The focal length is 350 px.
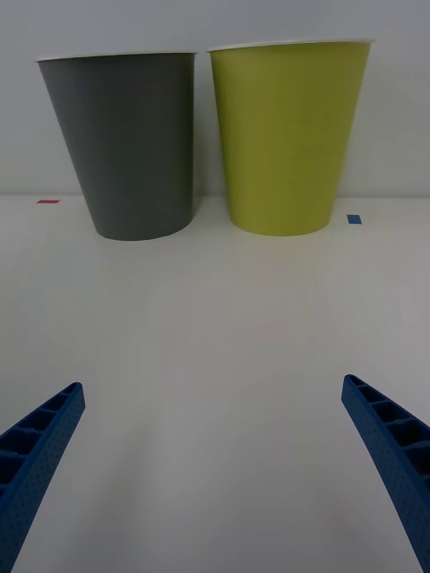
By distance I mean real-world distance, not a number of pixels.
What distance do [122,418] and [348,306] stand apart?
0.239 meters

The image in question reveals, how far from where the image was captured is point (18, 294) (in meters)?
0.404

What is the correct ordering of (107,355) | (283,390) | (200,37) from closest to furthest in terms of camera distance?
(283,390), (107,355), (200,37)

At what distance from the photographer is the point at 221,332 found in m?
0.330

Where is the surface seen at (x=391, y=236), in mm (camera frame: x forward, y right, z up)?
(485, 247, 70)

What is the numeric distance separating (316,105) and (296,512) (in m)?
0.398

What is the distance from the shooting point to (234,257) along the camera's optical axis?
0.453m

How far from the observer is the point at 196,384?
278 millimetres

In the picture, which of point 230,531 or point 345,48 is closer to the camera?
point 230,531

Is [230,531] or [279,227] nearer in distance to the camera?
[230,531]

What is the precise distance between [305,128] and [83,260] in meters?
0.325

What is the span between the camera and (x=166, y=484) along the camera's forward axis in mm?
212

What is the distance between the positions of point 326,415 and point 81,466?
16.8cm

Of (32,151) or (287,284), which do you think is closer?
(287,284)

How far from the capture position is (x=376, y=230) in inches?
19.84

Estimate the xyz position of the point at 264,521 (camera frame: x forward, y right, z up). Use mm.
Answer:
(192, 28, -130)

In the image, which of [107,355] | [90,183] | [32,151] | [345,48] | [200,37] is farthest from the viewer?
[32,151]

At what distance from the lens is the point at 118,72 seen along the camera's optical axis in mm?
378

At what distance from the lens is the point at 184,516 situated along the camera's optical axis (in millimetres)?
196

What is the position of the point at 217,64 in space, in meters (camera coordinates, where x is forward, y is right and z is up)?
(0.419, 0.004, 0.268)

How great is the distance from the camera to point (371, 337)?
314 mm

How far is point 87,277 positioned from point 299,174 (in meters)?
0.296

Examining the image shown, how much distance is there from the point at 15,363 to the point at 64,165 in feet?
1.622
